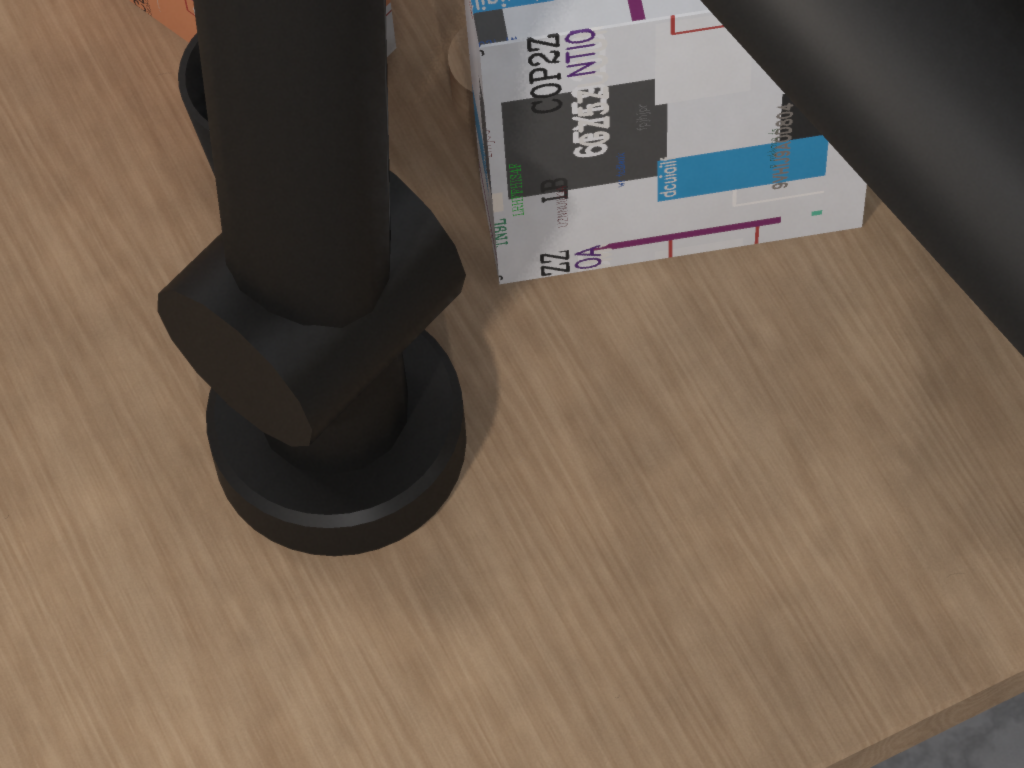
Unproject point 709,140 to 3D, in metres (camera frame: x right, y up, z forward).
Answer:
(0.082, 0.101, 1.292)

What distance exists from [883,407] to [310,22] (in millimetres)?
431

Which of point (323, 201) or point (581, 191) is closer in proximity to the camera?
point (323, 201)

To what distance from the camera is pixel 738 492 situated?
131.5 centimetres

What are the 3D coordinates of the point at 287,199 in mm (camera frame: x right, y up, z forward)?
(-78, 64, 1085)

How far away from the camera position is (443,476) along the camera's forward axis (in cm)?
129.5

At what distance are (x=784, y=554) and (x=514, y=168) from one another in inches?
7.70

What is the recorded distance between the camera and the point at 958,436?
132.4 centimetres

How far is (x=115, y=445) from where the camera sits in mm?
1337

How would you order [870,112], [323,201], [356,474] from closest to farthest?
[870,112], [323,201], [356,474]

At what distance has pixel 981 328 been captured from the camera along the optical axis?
4.422 feet

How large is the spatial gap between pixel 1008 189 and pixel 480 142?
1.943 ft

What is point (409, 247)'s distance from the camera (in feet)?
3.916

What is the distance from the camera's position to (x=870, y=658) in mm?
1277

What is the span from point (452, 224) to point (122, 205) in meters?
0.148

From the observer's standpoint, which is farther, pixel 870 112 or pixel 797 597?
pixel 797 597

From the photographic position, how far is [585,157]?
1288mm

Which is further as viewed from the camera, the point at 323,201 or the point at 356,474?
the point at 356,474

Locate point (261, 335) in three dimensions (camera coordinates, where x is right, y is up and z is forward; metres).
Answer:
(-0.094, 0.018, 1.168)

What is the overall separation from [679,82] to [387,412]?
0.177 metres

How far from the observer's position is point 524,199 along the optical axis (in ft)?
4.295

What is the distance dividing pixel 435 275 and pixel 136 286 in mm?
218

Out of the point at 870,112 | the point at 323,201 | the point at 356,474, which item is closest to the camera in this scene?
the point at 870,112
